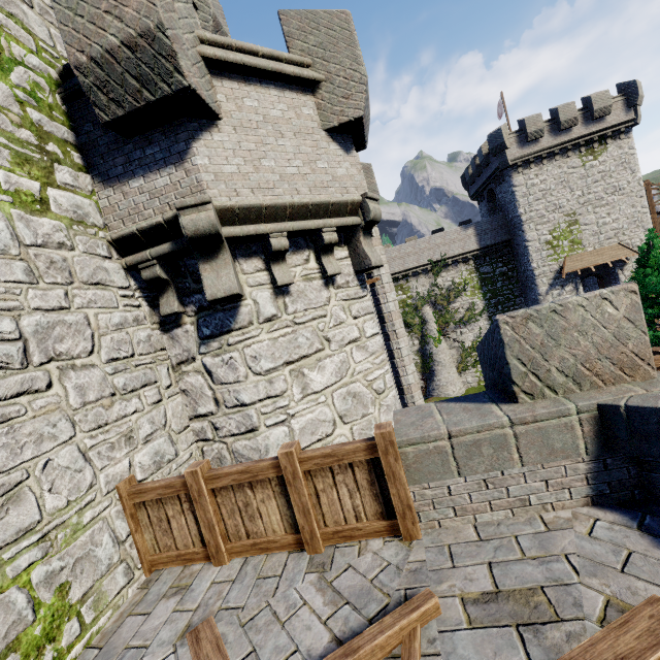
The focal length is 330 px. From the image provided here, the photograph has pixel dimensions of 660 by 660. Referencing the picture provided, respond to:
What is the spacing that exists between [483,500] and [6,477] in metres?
4.61

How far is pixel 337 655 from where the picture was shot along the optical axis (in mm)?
2414

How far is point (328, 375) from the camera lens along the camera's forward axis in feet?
20.1

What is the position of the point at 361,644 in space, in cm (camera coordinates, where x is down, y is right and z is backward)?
(233, 23, -245)

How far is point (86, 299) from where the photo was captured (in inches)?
169

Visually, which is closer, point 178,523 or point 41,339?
point 41,339

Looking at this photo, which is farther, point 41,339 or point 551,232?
point 551,232

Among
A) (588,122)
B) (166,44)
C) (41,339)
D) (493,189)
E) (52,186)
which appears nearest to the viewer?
(41,339)

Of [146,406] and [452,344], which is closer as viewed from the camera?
[146,406]

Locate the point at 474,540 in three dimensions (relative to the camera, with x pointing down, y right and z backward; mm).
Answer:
(2076, 1426, -3248)

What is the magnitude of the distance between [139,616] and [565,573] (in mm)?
4153

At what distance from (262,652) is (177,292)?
4.60 m

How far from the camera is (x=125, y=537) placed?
3980 mm

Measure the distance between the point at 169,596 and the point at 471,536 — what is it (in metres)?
3.35

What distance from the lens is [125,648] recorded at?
10.3 feet

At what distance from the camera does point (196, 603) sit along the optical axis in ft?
11.4

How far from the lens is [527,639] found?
229 centimetres

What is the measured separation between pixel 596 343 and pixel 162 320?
19.4 ft

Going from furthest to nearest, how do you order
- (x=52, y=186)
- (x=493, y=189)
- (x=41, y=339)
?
(x=493, y=189), (x=52, y=186), (x=41, y=339)

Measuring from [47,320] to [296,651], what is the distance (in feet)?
13.6

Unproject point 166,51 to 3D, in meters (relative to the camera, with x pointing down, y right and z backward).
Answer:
(-3.37, -1.98, -3.99)

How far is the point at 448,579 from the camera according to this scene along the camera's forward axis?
2.93 metres

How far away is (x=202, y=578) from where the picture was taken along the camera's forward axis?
379cm
